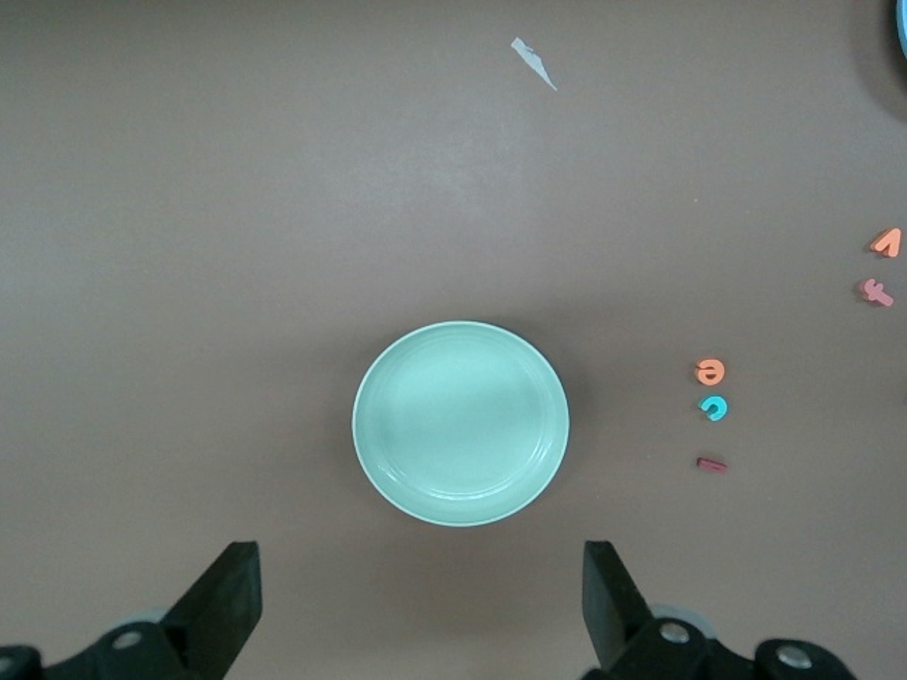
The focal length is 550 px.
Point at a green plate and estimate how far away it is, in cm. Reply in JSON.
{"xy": [461, 418], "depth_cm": 52.2}
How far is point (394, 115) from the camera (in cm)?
47.3
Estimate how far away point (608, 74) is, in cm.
46.8
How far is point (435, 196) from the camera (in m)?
0.487
